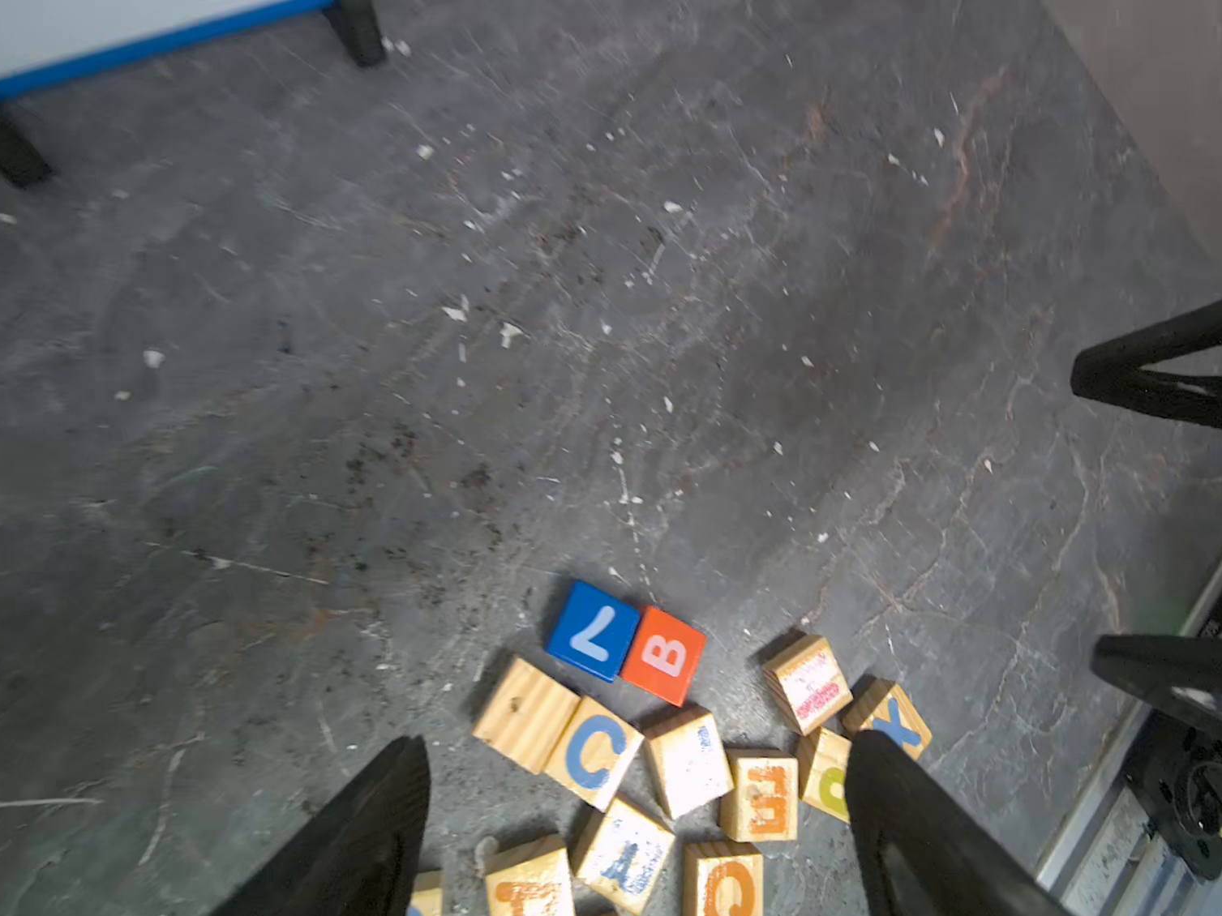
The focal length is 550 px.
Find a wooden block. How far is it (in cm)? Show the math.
Location: (723, 866)
Endpoints: (683, 895), (763, 897)
Apparent span = √((763 − 683)² + (897 − 895)²) = 80 px
Physical span ≈ 3.3 cm
Distance = focal length × physical span / apparent span = 550 × 3.3 / 80 = 22.7 cm
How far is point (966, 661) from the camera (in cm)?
28.6
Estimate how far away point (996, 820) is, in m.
0.273
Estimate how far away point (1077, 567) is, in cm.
32.1
